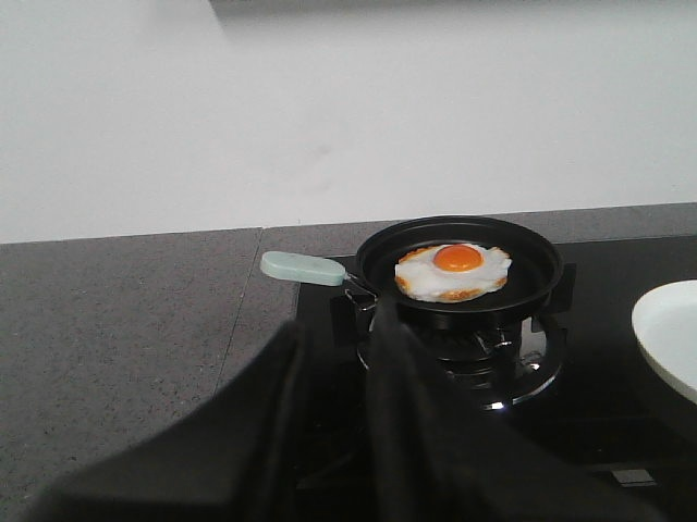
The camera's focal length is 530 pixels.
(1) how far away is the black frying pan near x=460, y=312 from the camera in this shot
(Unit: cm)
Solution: 37.1cm
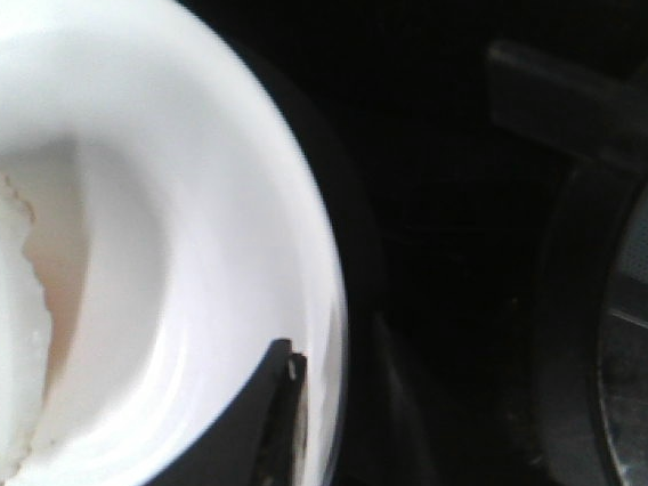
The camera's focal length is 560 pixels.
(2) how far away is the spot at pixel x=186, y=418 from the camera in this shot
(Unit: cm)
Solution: 13.8cm
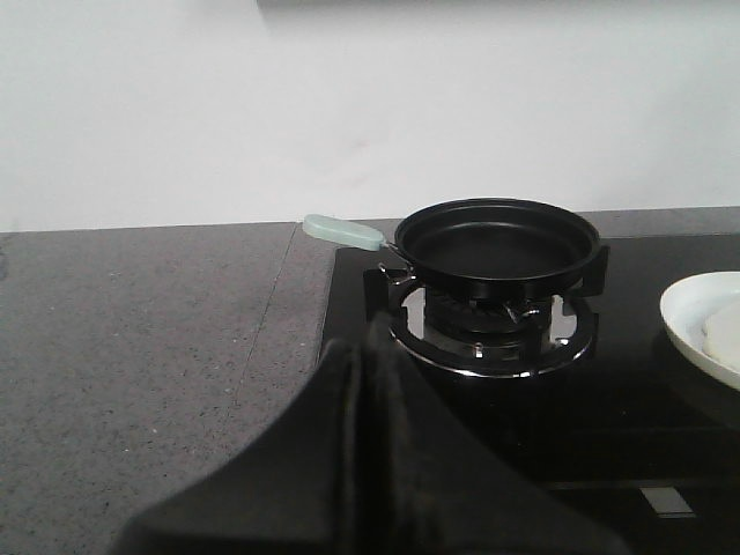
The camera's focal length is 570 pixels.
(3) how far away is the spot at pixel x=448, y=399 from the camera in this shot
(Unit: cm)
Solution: 41.7cm
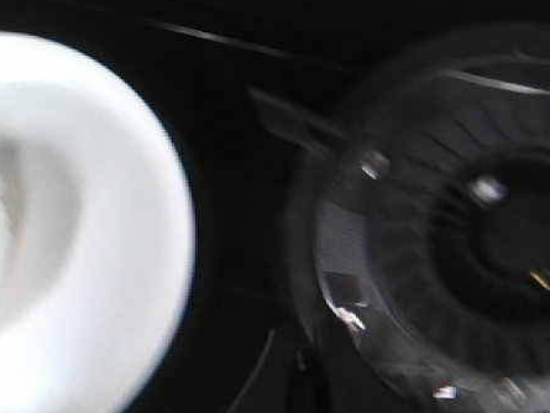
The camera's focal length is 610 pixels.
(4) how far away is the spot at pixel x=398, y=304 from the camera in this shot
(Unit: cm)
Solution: 22.6cm
